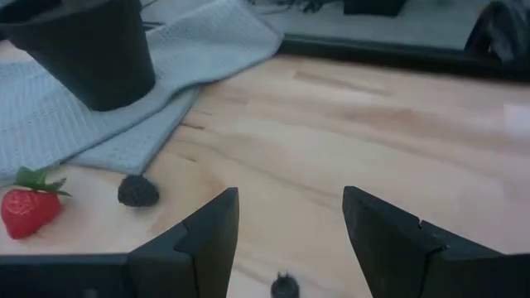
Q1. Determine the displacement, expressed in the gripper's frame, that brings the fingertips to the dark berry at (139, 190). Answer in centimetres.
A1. Left by 9.8 centimetres; down by 3.6 centimetres; forward by 6.8 centimetres

